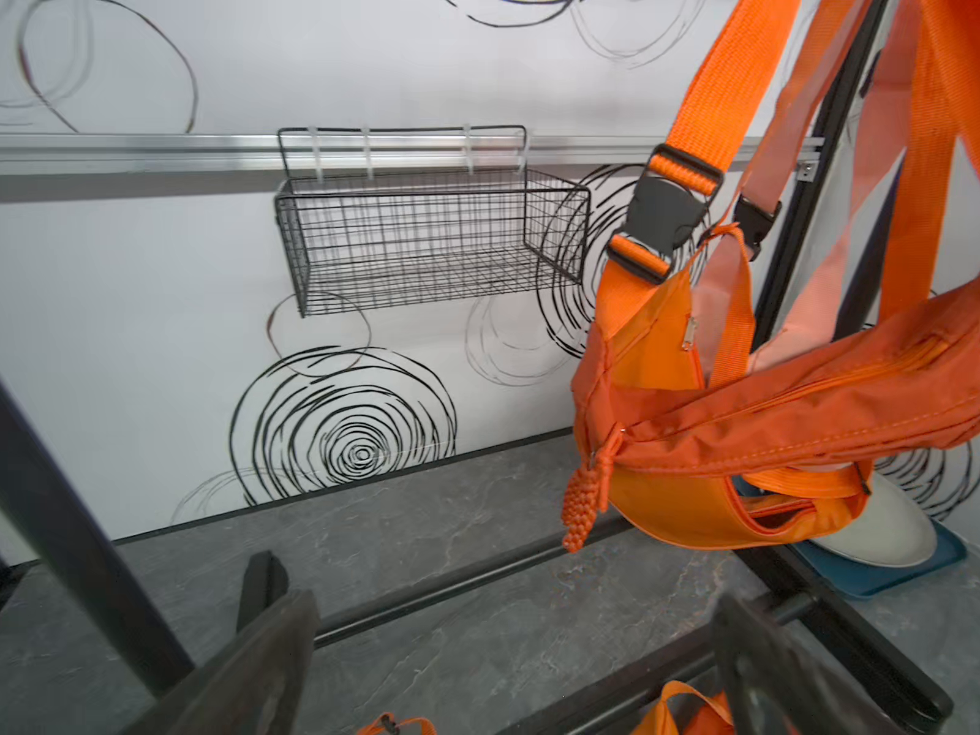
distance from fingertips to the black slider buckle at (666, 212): 20.5 cm.
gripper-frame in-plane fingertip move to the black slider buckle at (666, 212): Right 8.5 cm; up 5.9 cm.
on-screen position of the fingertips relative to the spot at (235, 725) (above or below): Above.
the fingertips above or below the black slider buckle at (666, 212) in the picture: Below.
